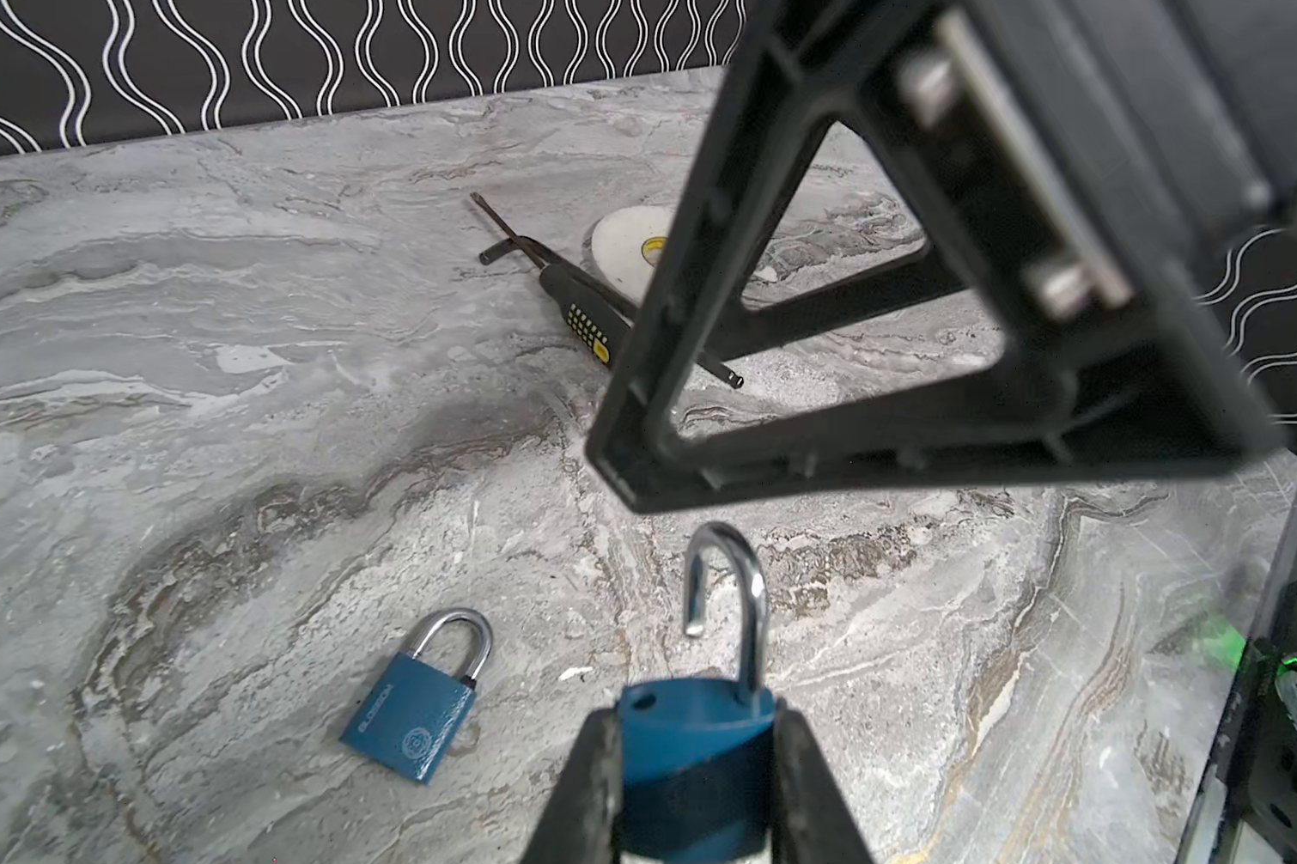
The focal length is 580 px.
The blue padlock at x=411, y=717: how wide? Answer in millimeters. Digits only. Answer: 37
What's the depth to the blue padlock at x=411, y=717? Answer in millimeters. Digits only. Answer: 228
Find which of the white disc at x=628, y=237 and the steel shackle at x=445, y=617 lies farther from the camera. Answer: white disc
